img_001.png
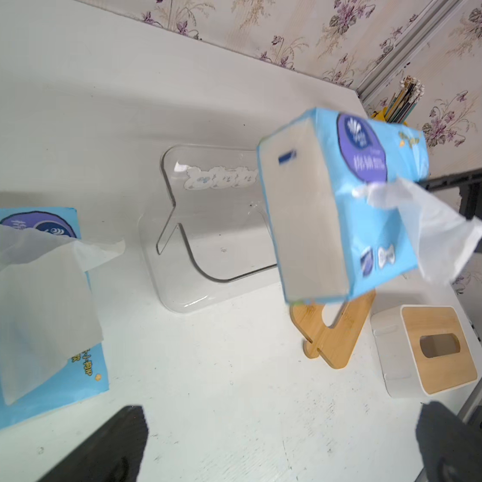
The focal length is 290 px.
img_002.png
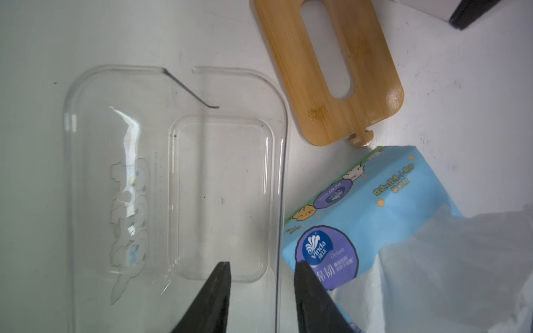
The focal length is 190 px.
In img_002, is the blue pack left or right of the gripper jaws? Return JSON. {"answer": "right"}
